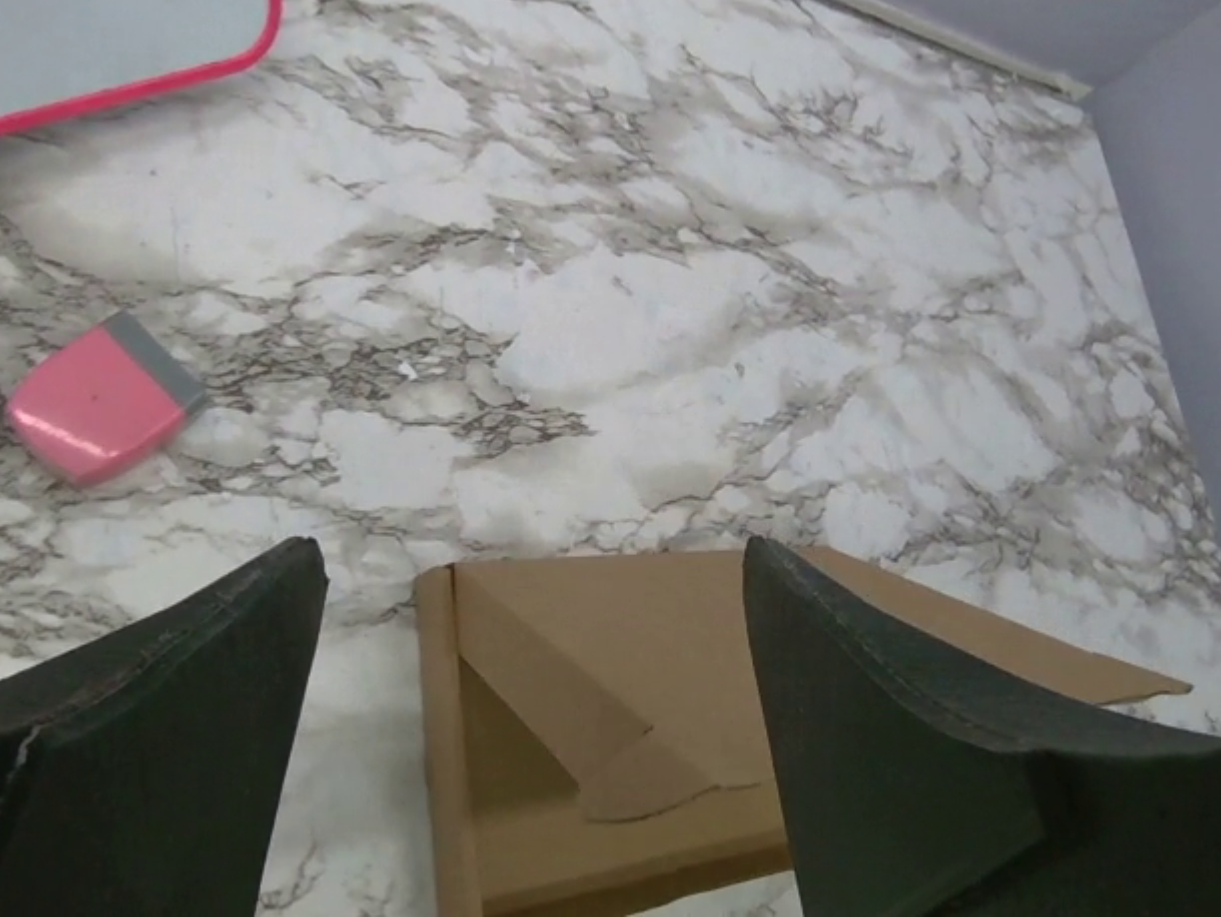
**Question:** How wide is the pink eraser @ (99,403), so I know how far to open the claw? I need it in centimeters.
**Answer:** Best guess: 5.3 centimeters.

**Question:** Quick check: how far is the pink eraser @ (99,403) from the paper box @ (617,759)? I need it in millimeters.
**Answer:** I'd say 205 millimeters.

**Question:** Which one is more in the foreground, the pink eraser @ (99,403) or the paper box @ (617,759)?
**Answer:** The paper box is closest.

